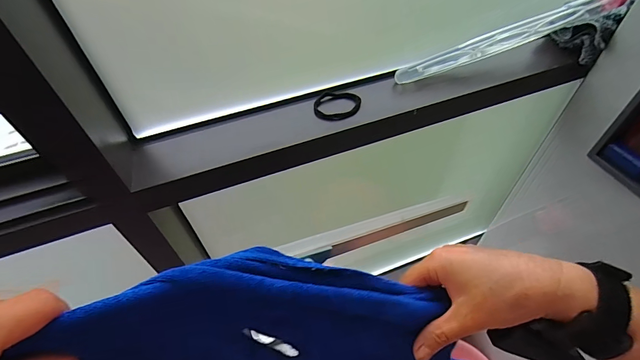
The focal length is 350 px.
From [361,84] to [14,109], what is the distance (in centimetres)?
37.8

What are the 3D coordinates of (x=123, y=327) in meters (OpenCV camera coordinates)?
(-0.116, 0.087, 0.205)

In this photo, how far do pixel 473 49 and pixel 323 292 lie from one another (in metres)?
0.42

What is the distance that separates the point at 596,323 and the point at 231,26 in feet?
3.48

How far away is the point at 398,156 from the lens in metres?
1.00

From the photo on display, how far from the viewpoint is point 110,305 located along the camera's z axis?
0.626 ft

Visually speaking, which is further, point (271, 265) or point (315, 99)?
point (315, 99)

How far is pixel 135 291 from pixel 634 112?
2.028ft

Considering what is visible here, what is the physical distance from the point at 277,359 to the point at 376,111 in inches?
12.80

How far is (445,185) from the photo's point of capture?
0.95 meters

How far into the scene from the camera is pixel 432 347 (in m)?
0.27

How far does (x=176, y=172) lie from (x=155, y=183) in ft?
0.09

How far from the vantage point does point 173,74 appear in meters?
1.04

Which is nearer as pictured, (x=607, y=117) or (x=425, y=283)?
(x=425, y=283)

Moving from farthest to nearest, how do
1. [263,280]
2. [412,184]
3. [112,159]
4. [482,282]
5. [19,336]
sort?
[412,184] → [112,159] → [482,282] → [263,280] → [19,336]

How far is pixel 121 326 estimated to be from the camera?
0.20 meters

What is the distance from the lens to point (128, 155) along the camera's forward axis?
41.5 centimetres

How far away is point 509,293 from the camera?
0.815 ft

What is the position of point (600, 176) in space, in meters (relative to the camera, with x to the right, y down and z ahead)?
(0.436, -0.005, 0.540)

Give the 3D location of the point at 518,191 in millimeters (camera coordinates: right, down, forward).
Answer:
(409, 24, 717)

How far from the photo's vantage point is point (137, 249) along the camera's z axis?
0.46 m

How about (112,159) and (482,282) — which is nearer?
(482,282)

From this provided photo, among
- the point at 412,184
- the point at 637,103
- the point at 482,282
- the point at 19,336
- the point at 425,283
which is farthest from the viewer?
the point at 412,184
